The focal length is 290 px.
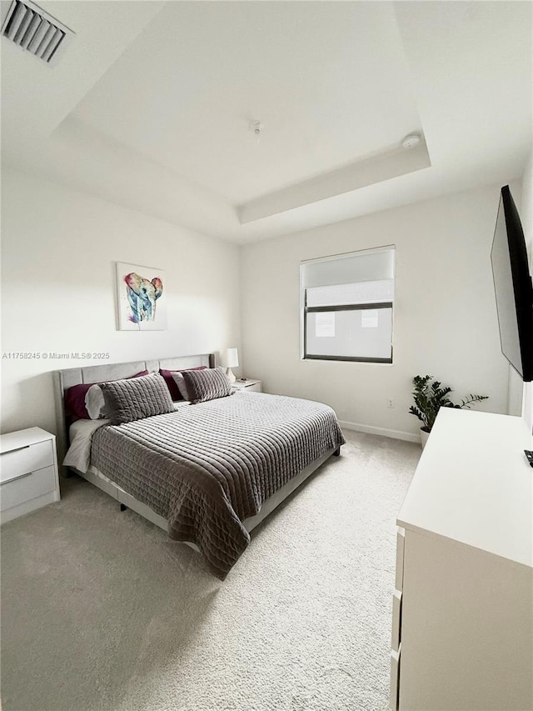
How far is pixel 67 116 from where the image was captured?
206cm

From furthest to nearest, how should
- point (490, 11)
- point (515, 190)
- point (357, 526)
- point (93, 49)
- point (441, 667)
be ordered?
point (515, 190), point (357, 526), point (93, 49), point (490, 11), point (441, 667)

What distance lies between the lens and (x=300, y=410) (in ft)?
8.93

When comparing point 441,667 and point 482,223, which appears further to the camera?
point 482,223

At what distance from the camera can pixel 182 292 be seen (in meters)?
3.67

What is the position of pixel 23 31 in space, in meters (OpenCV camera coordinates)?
(-1.08, -1.44, 1.30)

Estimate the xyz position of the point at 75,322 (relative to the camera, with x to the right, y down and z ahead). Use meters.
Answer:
(-1.81, -0.31, 2.75)

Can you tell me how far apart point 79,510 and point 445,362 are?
139 inches

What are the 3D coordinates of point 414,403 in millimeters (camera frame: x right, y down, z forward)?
(1646, 538, 3242)

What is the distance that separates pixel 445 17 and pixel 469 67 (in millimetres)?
336

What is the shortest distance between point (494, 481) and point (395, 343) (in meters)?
2.45

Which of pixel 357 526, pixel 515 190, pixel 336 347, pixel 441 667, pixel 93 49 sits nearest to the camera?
pixel 441 667

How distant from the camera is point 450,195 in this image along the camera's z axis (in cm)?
288

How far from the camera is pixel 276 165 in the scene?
266 centimetres

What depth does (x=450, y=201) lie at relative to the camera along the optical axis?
2.88m

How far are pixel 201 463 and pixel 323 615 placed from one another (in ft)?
3.07

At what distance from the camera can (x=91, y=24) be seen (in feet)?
4.15

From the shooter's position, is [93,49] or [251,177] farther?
[251,177]

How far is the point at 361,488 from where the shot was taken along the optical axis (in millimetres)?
2400

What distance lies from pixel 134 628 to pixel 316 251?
12.4 feet

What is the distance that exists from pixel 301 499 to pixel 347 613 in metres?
0.91

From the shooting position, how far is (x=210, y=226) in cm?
367
